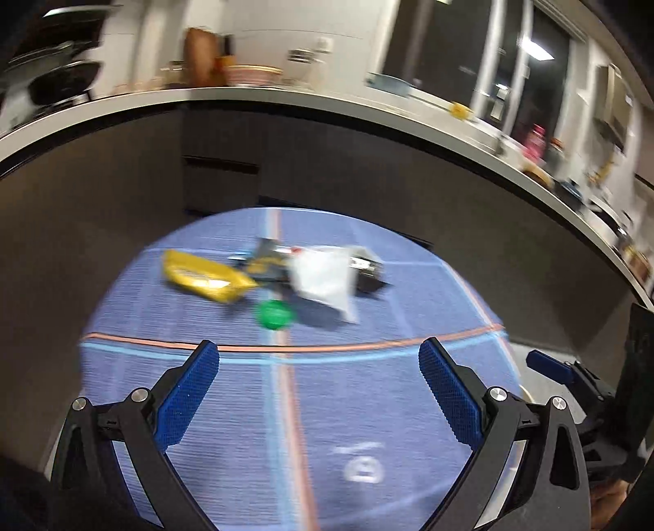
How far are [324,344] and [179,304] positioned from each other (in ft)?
0.540

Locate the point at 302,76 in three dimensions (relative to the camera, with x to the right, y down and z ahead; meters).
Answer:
(-0.083, -0.928, 0.907)

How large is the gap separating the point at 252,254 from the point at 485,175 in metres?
0.797

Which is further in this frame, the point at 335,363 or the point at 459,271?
the point at 459,271

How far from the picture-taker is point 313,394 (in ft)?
0.671

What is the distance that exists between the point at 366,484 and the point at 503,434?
0.520ft

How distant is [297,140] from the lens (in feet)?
2.408

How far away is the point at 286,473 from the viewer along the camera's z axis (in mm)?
144

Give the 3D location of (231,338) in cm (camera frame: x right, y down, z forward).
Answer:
(-8.8, 6.2, 23.2)

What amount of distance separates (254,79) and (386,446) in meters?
1.300

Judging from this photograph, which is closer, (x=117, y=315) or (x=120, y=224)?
(x=117, y=315)

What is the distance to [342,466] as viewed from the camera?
155 mm

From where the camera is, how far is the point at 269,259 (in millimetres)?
277

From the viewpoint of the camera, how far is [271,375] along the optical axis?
0.211m

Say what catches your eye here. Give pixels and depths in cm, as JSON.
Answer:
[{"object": "yellow wrapper", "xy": [204, 280], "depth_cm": 25.5}, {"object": "blue checked cloth", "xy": [368, 409], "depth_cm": 20.2}, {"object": "green bottle cap", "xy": [273, 313], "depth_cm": 25.9}, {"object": "white tissue", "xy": [323, 278], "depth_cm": 26.5}, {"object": "dark wrapper", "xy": [368, 272], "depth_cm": 31.2}]

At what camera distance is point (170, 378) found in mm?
73

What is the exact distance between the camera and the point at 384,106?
3.320 feet
